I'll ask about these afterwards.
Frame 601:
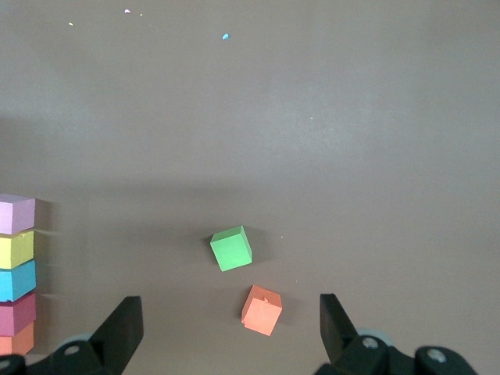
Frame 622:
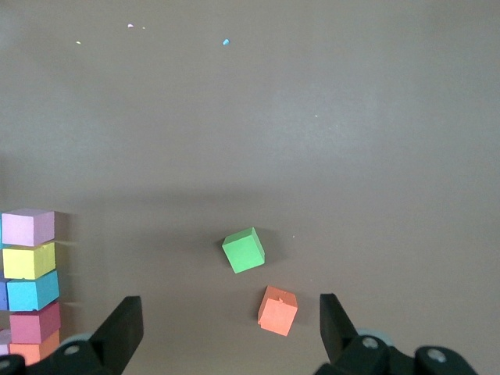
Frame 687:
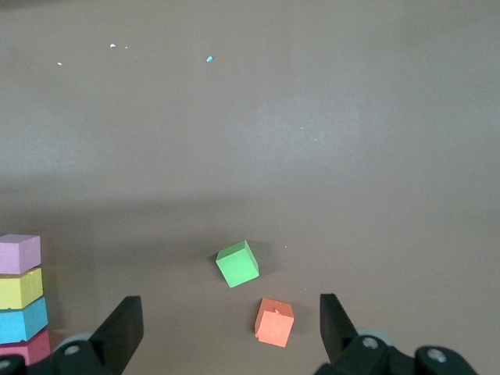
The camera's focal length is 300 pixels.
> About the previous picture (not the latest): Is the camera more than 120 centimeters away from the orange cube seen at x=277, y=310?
Nope.
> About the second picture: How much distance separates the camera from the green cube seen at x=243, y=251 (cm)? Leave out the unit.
55.7
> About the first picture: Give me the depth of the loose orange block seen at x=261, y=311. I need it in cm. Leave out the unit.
56.7
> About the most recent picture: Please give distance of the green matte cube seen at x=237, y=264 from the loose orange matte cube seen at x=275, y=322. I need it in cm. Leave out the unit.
13.4
